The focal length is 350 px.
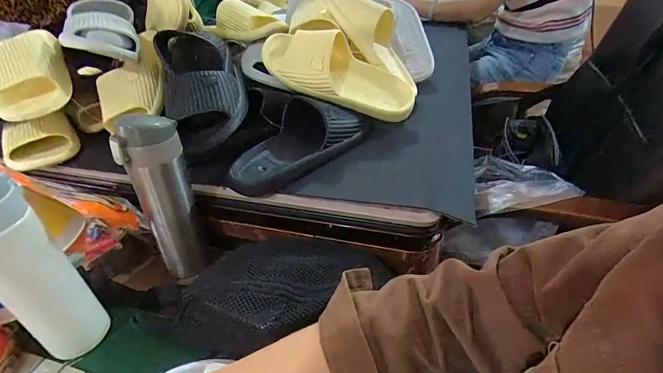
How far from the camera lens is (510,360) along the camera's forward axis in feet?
0.819

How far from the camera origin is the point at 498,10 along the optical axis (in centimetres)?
114.7

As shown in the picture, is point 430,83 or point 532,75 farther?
point 532,75

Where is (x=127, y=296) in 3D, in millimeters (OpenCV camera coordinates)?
(-275, 148, 469)

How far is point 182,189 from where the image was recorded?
1.480ft

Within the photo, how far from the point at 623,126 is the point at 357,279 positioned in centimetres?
74.8

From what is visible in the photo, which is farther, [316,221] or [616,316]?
[316,221]

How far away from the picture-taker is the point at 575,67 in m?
1.498

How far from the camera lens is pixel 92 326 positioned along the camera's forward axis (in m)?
0.407

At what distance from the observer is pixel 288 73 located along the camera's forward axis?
54.4 centimetres

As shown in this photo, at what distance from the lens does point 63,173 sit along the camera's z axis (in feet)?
1.812

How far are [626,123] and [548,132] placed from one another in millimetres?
157

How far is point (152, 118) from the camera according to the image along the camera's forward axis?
15.97 inches

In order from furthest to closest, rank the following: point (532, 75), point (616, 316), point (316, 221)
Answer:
point (532, 75) > point (316, 221) > point (616, 316)

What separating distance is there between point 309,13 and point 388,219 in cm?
46.5

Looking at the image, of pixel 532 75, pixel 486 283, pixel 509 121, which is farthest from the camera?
pixel 532 75

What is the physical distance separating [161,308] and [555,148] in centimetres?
91.3

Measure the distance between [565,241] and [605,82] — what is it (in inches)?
28.04

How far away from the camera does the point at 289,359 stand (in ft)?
0.883

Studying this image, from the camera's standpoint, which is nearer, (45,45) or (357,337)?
(357,337)

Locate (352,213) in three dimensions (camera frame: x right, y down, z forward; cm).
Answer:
(2.5, 3.3, 42.7)

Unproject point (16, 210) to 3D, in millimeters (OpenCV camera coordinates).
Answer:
(-293, 23, 324)

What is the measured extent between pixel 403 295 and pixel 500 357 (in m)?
0.079
